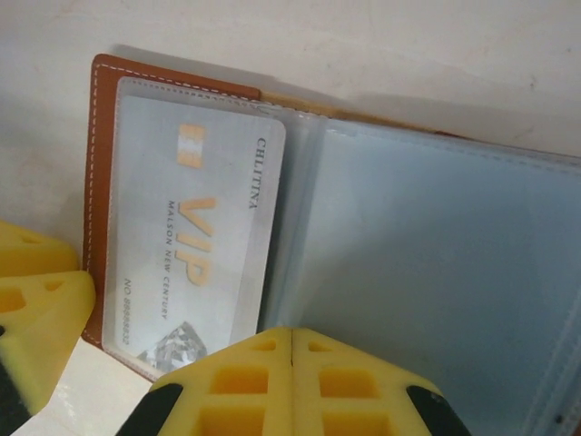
Comparing how far the card holder located at <408, 272> and the surface at <172, 252> are from the camera, the farther is the surface at <172, 252>.
The estimated distance from the surface at <161, 183> to the card holder located at <408, 272> is 72 millimeters.
Between the surface at <60, 247> and the surface at <516, 154>, the greater distance from the camera belongs to the surface at <60, 247>.
Of the surface at <148, 379> and the surface at <254, 48>, the one farther from the camera is the surface at <148, 379>.
Measured from the camera, the surface at <161, 183> is 104 millimeters away.
